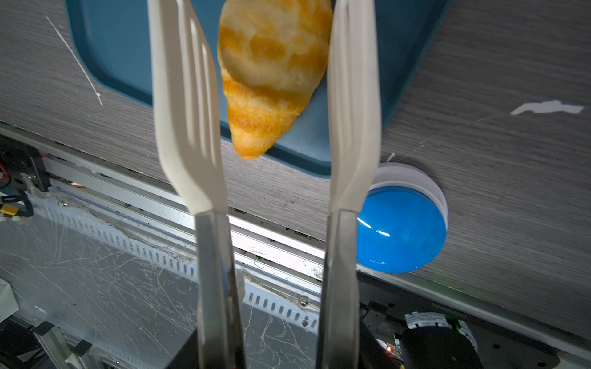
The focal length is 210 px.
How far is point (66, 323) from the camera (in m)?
0.494
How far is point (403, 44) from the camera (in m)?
0.129
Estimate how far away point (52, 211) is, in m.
0.312
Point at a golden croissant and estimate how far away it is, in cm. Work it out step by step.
Position in the image: (274, 35)
Opposite edges: (222, 79), (320, 79)
Size in the image = 320 − 222 = 98 px
Physical size ≈ 5.5 cm
Distance from the camera = focal length × physical size / size in the image = 210 × 5.5 / 98 = 11.8 cm
